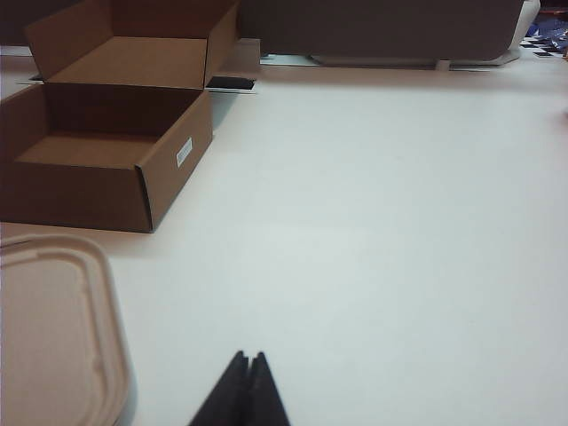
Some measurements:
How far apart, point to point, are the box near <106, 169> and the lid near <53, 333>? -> 12.1 centimeters
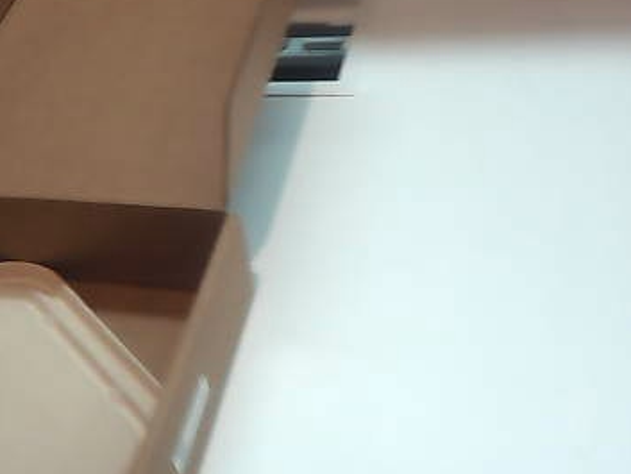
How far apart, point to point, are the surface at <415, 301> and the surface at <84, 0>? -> 28.6 centimeters
